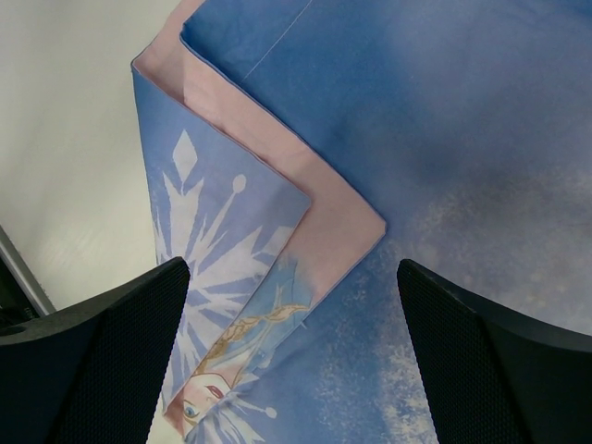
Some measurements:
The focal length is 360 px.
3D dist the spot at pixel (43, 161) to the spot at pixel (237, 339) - 8.1 in
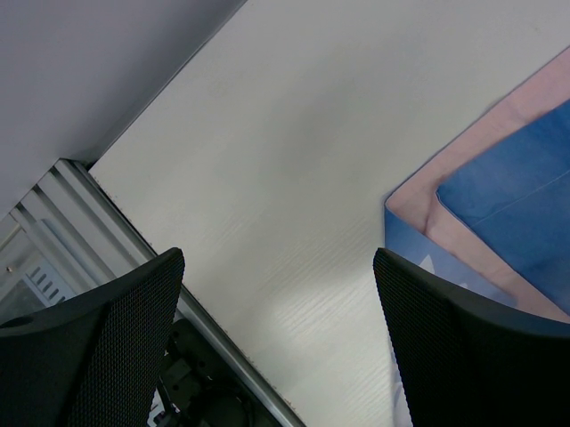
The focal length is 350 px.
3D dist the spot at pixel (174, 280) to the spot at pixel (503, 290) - 11.4 in
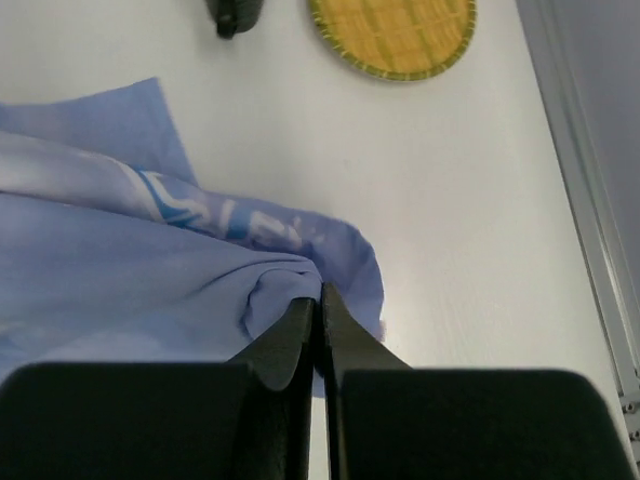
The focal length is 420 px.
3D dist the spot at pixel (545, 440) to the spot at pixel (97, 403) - 1.3 in
